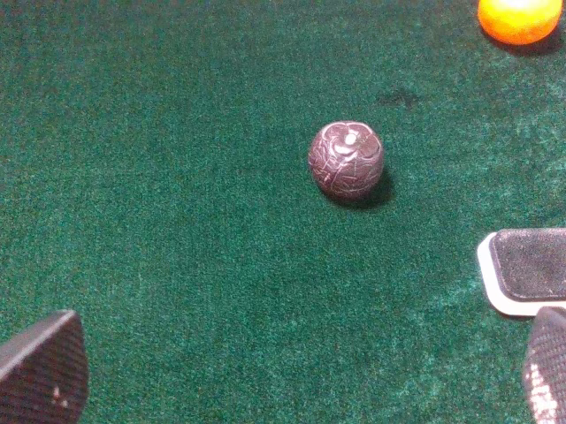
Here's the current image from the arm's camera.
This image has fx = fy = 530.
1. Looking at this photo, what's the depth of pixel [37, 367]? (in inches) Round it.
4 inches
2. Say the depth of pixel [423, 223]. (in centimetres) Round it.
43 centimetres
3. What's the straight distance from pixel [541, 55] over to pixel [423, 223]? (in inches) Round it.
10 inches
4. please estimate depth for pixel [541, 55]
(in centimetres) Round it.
54 centimetres
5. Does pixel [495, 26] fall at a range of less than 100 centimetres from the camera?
Yes
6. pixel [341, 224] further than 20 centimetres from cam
Yes
